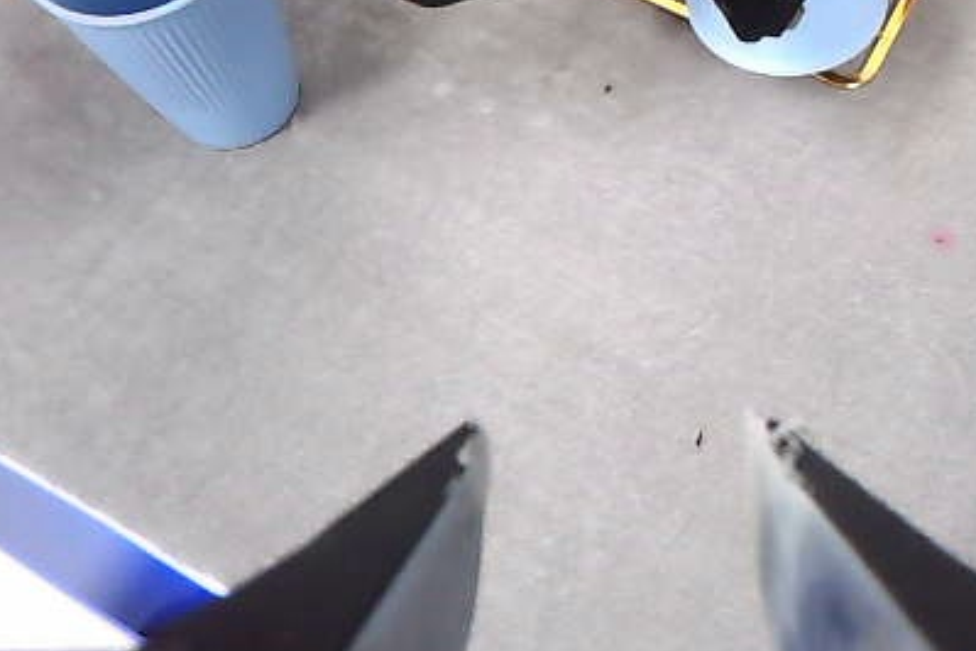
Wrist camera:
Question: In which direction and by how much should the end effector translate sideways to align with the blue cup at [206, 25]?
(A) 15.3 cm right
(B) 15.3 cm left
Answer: B

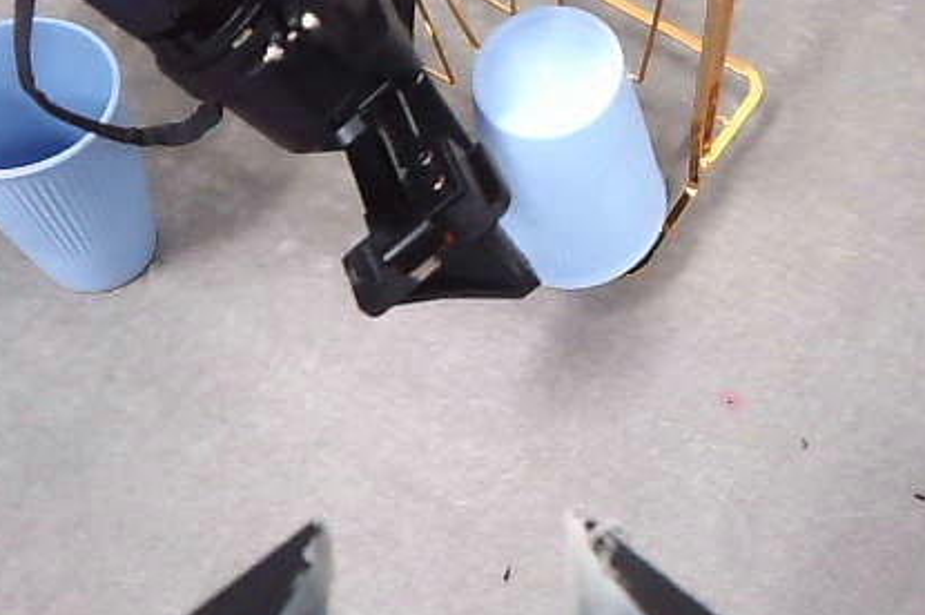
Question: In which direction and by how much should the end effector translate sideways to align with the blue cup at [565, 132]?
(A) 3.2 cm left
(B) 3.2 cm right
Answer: B

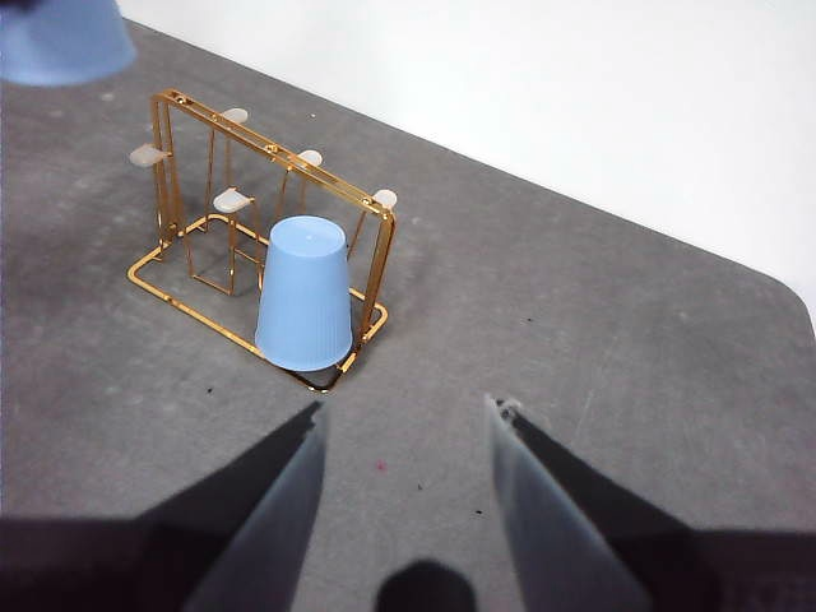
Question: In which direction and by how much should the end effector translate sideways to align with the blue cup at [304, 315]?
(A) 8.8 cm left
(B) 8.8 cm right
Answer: A

